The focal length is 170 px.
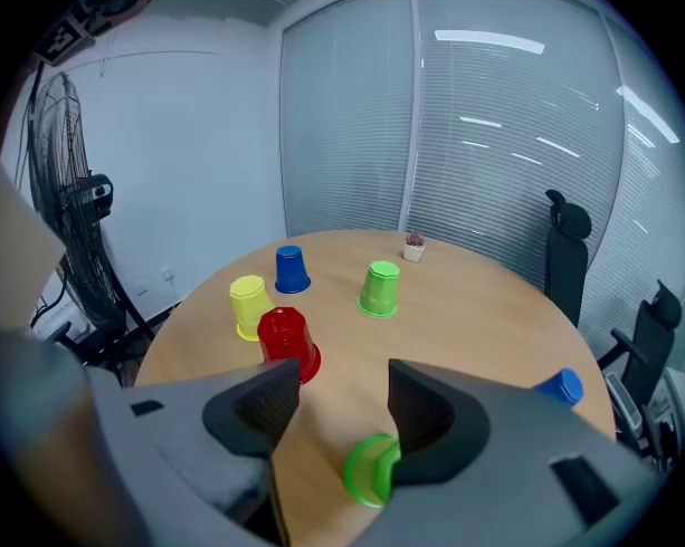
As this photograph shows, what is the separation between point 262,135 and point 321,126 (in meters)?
0.622

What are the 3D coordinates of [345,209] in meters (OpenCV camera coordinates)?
(0.025, -0.459, 1.159)

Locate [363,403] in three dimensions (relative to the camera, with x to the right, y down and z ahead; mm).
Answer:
(25, 149, 164)

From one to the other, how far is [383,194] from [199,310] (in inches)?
40.57

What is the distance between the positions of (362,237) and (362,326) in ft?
1.381

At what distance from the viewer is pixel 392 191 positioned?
91.8cm

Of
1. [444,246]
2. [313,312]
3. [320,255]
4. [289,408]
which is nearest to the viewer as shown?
[289,408]

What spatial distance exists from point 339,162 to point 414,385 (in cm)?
124.5

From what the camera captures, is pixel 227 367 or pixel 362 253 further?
pixel 362 253

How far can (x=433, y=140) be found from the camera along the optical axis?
0.666m

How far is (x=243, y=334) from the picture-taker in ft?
0.750

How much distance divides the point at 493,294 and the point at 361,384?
1.339 ft

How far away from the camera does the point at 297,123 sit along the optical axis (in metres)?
1.025

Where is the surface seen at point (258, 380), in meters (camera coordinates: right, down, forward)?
(-0.041, 0.053, 0.070)

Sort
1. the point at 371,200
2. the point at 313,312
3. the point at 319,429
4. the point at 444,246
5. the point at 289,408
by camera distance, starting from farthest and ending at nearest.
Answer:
the point at 371,200, the point at 444,246, the point at 313,312, the point at 319,429, the point at 289,408

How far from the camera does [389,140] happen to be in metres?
0.783

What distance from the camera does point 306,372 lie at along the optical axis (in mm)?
182

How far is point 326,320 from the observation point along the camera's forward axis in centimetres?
27.2

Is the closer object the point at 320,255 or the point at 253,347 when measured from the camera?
the point at 253,347

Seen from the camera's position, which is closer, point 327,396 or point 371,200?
point 327,396

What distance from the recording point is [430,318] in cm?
28.1

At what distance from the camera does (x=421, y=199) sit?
2.789 feet

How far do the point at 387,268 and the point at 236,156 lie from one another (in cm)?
161.0
